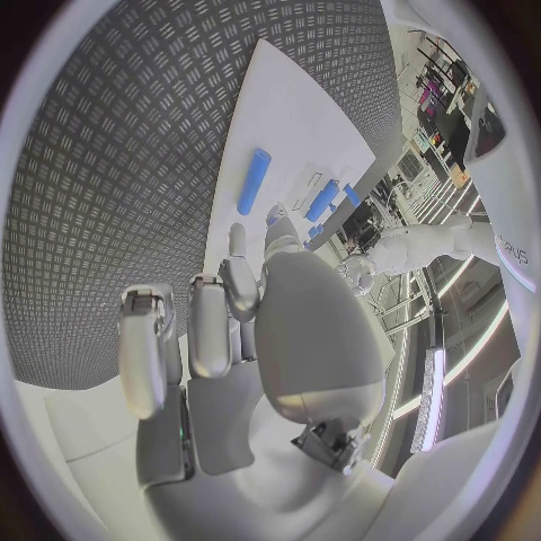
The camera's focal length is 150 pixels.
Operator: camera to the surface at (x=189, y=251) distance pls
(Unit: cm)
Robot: 15.8
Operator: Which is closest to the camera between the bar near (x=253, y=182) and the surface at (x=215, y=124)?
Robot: surface at (x=215, y=124)
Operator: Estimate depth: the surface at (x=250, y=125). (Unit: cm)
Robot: 9.0
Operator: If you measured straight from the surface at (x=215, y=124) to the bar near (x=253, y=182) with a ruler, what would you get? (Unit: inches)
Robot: 1.8
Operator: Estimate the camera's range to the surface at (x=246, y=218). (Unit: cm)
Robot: 17.4
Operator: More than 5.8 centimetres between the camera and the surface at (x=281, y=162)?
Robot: Yes.
